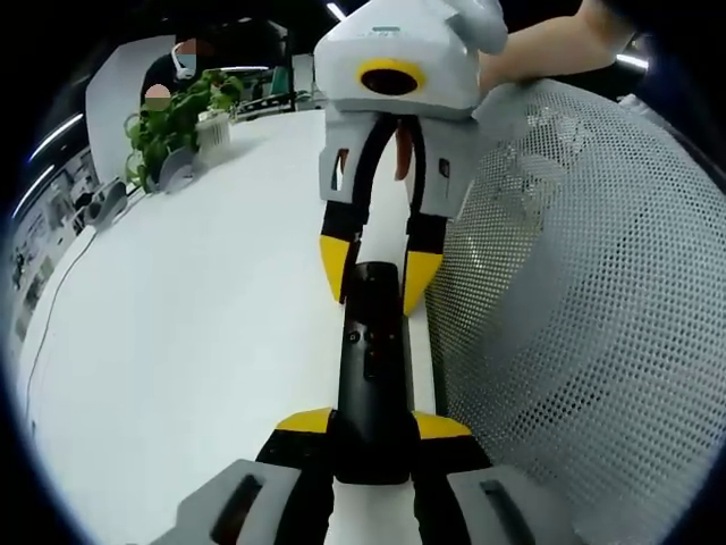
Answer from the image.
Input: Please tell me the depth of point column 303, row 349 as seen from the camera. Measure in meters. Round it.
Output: 0.15
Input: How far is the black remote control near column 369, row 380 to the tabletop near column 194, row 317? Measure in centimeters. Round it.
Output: 15
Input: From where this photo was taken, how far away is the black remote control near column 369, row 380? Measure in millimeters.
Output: 122
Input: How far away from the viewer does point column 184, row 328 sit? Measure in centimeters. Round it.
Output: 15
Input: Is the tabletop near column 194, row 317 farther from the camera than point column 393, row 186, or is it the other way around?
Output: point column 393, row 186
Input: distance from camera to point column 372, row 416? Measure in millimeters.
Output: 109
